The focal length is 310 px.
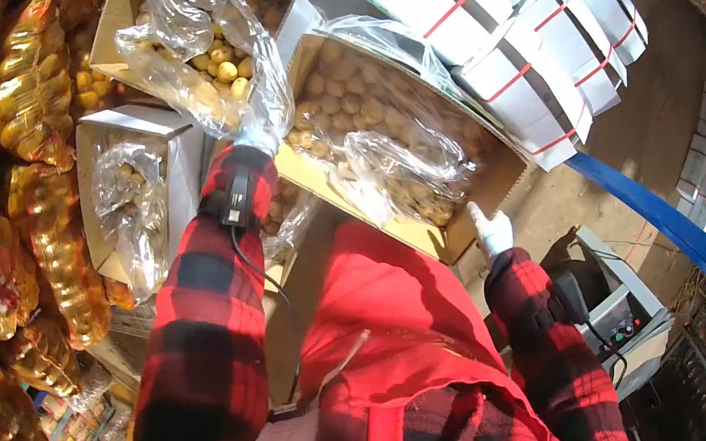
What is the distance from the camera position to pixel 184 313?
0.248 m

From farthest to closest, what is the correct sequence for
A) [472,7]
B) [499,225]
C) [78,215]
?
[472,7], [78,215], [499,225]

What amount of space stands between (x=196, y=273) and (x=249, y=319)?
2.95 inches

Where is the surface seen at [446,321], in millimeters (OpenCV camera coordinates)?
(170, 181, 518)

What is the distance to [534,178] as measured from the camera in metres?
1.214

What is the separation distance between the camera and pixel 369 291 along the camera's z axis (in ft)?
1.845

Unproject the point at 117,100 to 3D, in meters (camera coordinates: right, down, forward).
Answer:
(-0.636, -0.330, 0.605)

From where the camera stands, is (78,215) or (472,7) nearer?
(78,215)

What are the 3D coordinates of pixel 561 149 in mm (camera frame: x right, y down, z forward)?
(630, -206, 747)

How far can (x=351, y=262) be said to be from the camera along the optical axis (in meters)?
0.644

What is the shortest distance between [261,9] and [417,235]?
1.705 ft

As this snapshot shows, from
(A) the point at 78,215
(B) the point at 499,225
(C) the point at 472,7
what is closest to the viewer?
(B) the point at 499,225

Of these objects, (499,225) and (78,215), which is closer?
(499,225)

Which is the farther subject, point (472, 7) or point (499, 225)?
point (472, 7)

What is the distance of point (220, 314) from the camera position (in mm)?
259

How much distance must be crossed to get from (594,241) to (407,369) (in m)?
1.357

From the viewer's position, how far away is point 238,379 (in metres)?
0.204

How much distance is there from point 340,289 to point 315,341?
12.4 cm

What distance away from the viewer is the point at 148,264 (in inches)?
23.32

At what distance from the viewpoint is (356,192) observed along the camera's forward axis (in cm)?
52.9

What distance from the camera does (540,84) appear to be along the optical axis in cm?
64.7

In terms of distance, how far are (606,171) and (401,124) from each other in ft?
2.115

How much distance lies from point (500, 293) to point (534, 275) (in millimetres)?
55
